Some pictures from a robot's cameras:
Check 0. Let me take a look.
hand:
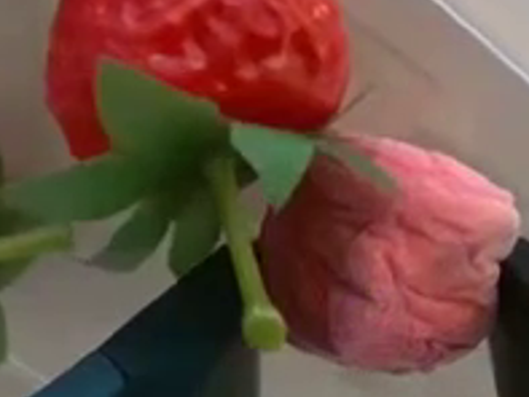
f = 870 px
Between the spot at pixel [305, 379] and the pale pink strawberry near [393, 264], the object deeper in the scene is the spot at pixel [305, 379].
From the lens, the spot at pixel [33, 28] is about 11 cm away.
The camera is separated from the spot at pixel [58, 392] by 7 cm.
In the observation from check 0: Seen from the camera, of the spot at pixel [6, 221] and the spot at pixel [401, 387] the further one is the spot at pixel [401, 387].
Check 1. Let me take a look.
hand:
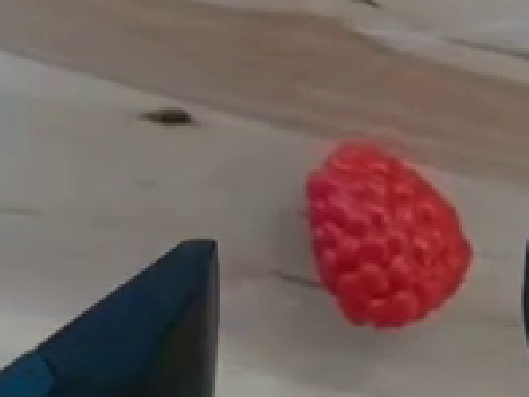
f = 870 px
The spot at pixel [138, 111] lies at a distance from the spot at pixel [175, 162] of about 1 cm.
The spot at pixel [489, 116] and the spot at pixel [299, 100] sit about 3 cm from each other.
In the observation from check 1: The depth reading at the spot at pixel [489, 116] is 14 cm.
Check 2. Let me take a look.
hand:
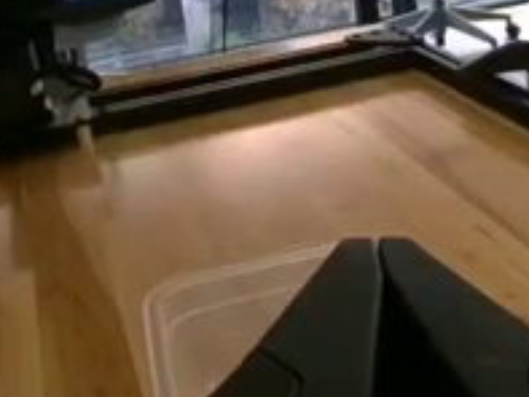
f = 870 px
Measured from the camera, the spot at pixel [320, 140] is 67 cm away.
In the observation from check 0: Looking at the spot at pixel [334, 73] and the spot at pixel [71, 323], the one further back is the spot at pixel [71, 323].
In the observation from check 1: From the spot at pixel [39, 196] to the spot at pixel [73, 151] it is 1 cm.
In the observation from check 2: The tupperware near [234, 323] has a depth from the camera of 45 cm.
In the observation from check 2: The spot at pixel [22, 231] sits 59 cm from the camera.
